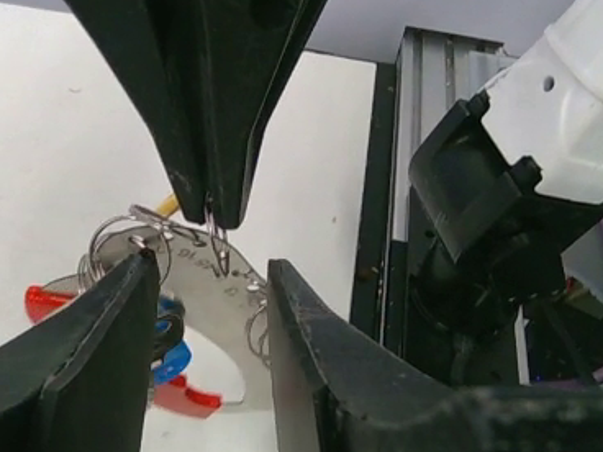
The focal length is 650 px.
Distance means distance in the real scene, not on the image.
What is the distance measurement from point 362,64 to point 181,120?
480 millimetres

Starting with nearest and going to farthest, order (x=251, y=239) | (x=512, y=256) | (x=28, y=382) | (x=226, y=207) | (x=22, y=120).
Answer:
(x=28, y=382) → (x=226, y=207) → (x=512, y=256) → (x=251, y=239) → (x=22, y=120)

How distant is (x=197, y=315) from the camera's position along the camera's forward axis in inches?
7.42

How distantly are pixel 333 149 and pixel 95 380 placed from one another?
17.56 inches

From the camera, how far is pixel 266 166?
499 millimetres

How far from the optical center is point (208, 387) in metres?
0.38

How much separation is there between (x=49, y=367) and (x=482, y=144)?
0.929ft

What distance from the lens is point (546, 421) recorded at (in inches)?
1.37

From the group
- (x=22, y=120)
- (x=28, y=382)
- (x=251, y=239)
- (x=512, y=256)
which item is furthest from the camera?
(x=22, y=120)

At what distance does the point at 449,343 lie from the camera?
413 millimetres

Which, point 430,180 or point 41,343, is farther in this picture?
point 430,180

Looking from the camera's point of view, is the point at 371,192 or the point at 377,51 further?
the point at 377,51

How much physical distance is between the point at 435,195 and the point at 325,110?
0.22 m

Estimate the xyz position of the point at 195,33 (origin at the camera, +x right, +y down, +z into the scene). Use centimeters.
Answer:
(-2.2, -4.0, 13.1)

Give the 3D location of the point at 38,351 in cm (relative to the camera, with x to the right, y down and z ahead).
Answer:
(-3.7, 1.8, 8.7)

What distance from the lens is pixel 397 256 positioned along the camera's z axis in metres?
0.46

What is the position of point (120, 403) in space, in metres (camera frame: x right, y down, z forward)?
(-0.028, 0.028, 0.099)

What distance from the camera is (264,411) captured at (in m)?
0.38

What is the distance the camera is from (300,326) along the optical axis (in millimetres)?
100

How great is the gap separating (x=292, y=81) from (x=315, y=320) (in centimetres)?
48.5

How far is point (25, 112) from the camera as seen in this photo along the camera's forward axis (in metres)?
0.50

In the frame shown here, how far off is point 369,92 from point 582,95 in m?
0.30

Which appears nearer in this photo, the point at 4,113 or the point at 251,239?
the point at 251,239
